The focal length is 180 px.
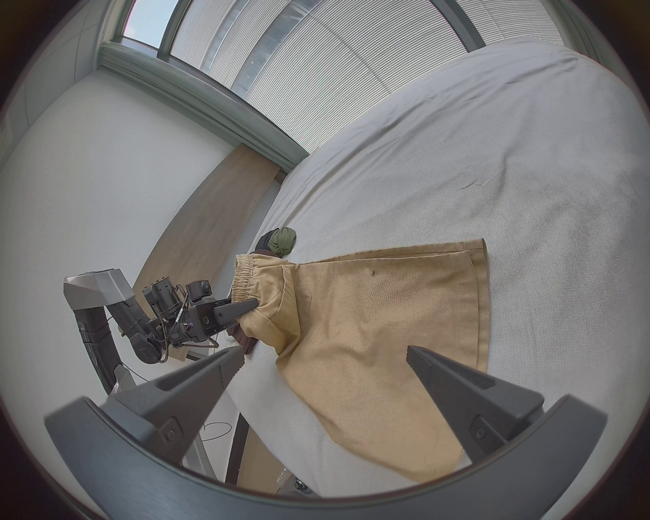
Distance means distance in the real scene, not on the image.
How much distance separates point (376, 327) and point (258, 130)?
4.720ft

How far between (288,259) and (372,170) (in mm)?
353

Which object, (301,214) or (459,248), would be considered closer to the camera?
(459,248)

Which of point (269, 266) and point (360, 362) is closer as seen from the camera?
point (360, 362)

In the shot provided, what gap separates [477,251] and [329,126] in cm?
131.8

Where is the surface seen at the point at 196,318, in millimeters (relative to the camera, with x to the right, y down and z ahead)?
(-182, 82, 209)

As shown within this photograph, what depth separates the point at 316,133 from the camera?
1126 millimetres

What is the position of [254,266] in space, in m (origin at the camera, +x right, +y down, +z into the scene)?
(-0.115, 0.010, 0.278)

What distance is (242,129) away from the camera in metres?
1.047

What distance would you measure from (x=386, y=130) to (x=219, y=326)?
690 millimetres

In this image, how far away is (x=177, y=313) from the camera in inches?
9.83

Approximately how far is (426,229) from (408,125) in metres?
0.395

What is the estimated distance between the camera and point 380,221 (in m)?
0.311

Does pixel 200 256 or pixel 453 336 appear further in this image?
pixel 200 256

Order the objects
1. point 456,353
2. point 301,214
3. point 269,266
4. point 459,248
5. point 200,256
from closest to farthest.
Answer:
point 456,353 → point 459,248 → point 269,266 → point 301,214 → point 200,256

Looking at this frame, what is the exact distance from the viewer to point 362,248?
0.314 metres

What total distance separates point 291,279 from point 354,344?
150 mm

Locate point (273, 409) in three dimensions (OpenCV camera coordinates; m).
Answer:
(-0.098, 0.283, 0.266)

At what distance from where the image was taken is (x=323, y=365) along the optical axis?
0.242 m

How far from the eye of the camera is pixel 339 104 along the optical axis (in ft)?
3.007

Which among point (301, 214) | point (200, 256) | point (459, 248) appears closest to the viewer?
point (459, 248)

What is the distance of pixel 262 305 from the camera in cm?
25.2

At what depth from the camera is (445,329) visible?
0.509 ft
